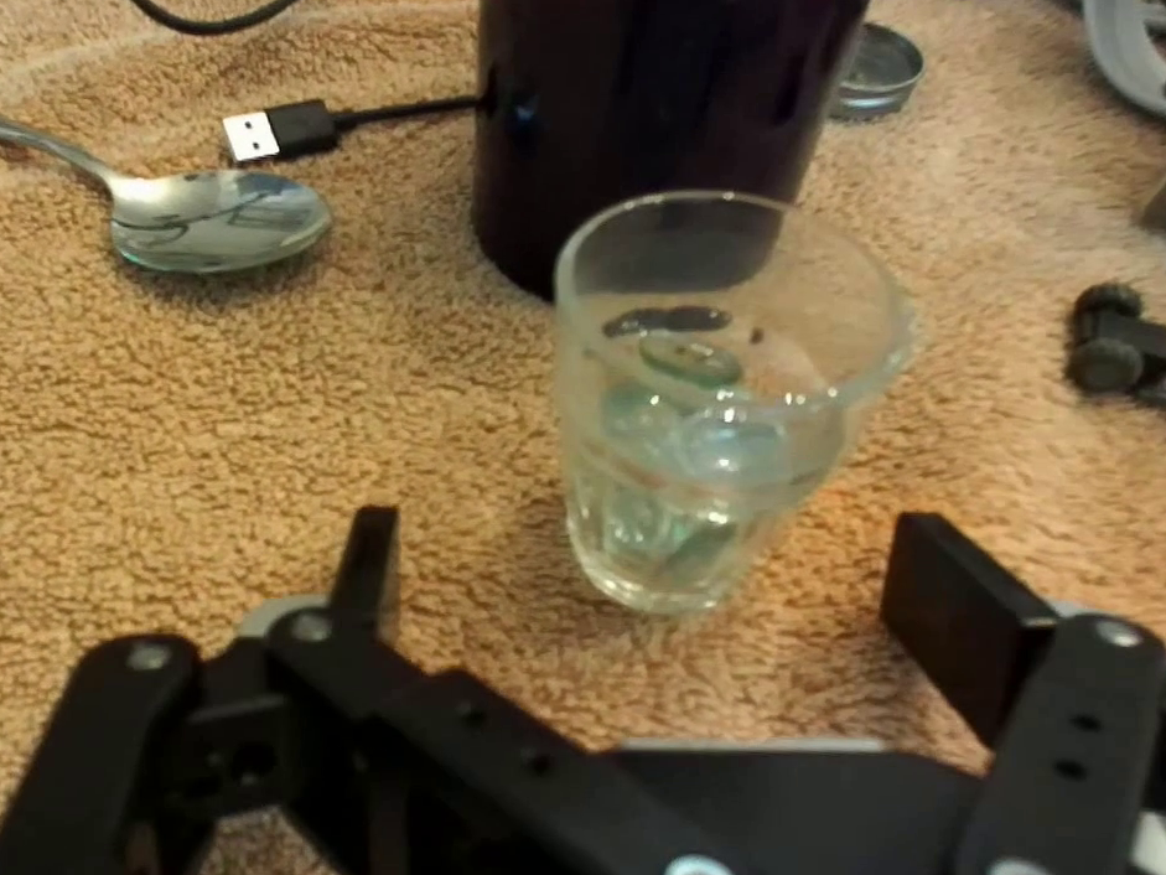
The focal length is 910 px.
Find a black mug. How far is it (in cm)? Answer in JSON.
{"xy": [656, 91], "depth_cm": 17.5}
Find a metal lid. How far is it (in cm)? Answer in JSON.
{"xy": [887, 60], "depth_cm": 28.9}
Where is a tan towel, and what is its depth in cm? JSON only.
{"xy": [29, 450], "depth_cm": 18.7}
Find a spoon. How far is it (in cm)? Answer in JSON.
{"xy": [216, 221], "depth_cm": 21.0}
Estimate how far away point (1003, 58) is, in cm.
30.3
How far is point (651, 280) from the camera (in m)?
0.15
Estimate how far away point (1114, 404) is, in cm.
20.4
